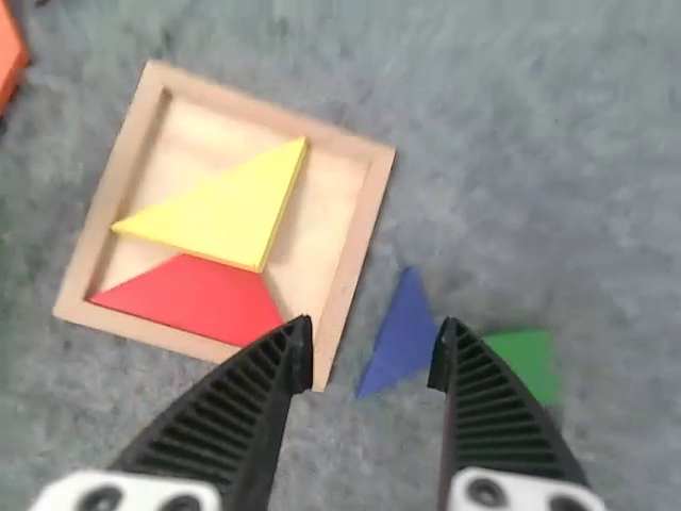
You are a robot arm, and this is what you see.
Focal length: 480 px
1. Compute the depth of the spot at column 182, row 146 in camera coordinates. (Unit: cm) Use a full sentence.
In this image, the depth of the spot at column 182, row 146 is roughly 22.9 centimetres.
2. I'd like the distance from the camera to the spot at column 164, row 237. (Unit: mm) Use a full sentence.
The spot at column 164, row 237 sits 218 millimetres from the camera.
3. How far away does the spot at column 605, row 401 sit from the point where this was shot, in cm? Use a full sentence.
Looking through the camera, the spot at column 605, row 401 is about 25.4 centimetres away.
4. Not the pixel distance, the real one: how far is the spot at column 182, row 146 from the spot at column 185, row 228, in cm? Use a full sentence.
The distance separating the spot at column 182, row 146 and the spot at column 185, row 228 is roughly 4.0 centimetres.
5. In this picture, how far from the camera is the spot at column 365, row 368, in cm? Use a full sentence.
From where the picture was taken, the spot at column 365, row 368 is about 23.5 centimetres away.
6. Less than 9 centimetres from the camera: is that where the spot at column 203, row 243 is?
Nope
